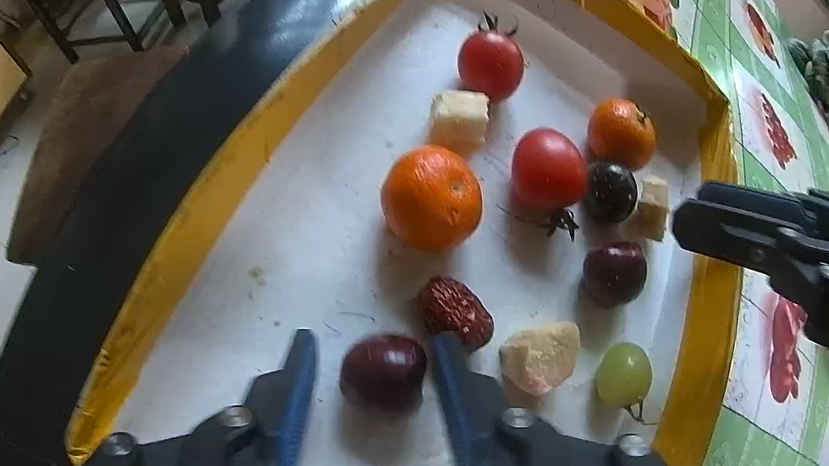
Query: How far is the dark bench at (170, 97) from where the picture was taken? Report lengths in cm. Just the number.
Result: 16.8
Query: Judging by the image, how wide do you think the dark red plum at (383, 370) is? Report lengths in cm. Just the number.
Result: 2.6
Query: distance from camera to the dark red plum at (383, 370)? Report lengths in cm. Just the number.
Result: 11.7
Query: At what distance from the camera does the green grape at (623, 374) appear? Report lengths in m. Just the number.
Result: 0.127
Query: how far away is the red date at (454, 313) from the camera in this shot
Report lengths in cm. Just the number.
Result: 12.9
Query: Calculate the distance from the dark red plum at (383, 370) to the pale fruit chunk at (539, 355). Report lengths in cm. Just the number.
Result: 5.5
